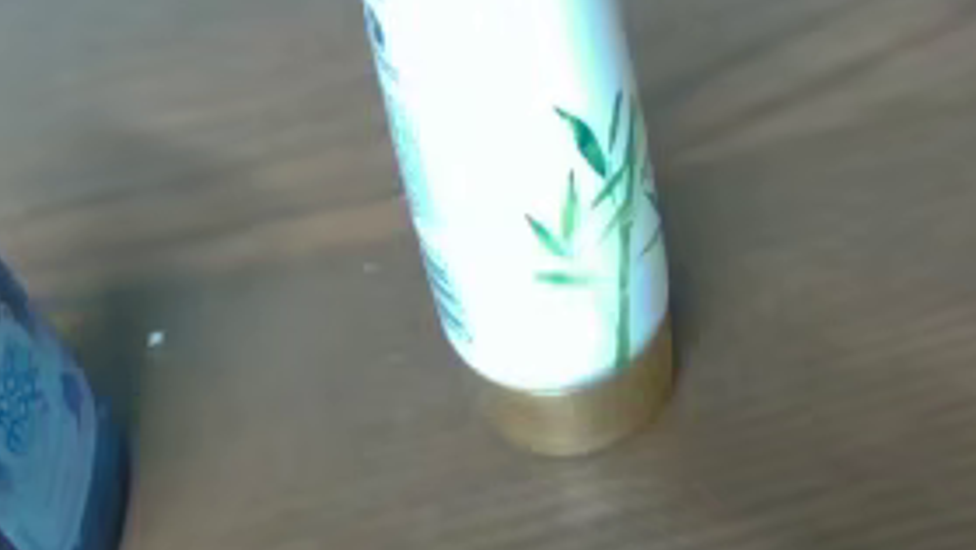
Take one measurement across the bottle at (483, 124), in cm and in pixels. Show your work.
Physical size ≈ 4.2 cm
Endpoints: (393, 146), (635, 89)
Size in pixels = √((635 - 393)² + (146 - 89)²) = 249 px
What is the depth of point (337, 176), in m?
0.328
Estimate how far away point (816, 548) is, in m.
0.226
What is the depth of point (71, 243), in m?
0.338
